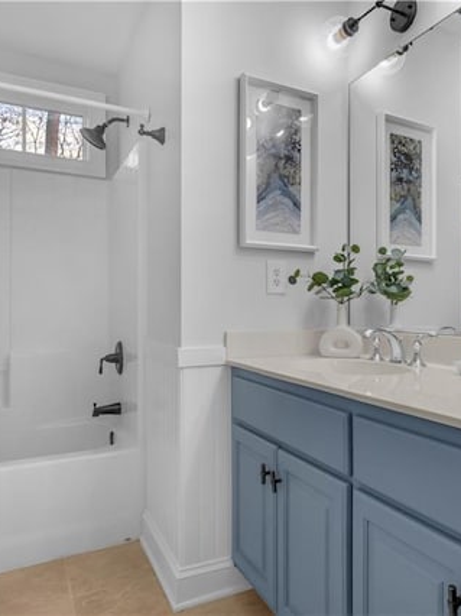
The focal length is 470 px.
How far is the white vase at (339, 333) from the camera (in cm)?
181.8
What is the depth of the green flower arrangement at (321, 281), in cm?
184.8
